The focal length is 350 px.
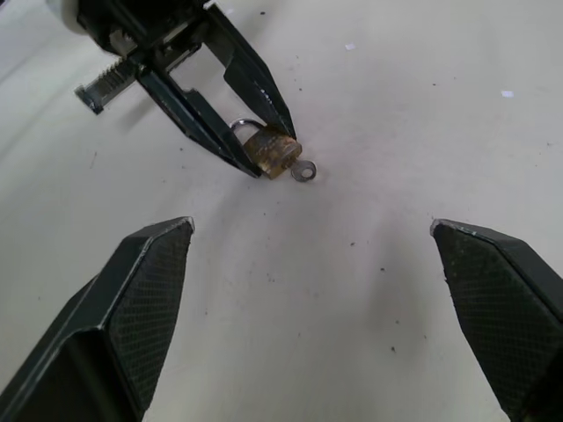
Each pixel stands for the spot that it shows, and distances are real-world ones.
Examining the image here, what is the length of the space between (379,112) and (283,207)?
0.071m

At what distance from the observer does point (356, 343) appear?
0.125 metres

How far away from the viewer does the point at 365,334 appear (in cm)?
12.6

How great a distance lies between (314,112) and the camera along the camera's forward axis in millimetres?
181

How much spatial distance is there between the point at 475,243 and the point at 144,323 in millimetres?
76

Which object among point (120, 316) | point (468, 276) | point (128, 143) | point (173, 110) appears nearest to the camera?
point (120, 316)

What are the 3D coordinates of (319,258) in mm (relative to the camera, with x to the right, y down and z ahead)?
(18, 20, 146)

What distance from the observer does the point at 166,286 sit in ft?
0.263

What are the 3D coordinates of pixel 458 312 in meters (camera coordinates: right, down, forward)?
(0.047, 0.026, 0.087)

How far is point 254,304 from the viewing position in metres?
0.140

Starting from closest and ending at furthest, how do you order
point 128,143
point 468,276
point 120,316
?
point 120,316 < point 468,276 < point 128,143

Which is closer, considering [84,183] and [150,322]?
[150,322]

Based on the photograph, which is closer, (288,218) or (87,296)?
(87,296)

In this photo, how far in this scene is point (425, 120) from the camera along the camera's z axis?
17.0 cm

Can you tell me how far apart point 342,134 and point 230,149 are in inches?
2.23

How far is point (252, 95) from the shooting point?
17.5 centimetres

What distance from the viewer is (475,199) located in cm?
14.6

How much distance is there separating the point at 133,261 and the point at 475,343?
0.256 ft

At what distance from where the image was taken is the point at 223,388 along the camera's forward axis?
12.3 cm

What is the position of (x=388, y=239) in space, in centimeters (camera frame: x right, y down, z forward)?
(4.7, 1.2, 14.3)

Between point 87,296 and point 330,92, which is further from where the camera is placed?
point 330,92

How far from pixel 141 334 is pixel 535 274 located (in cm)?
7.8
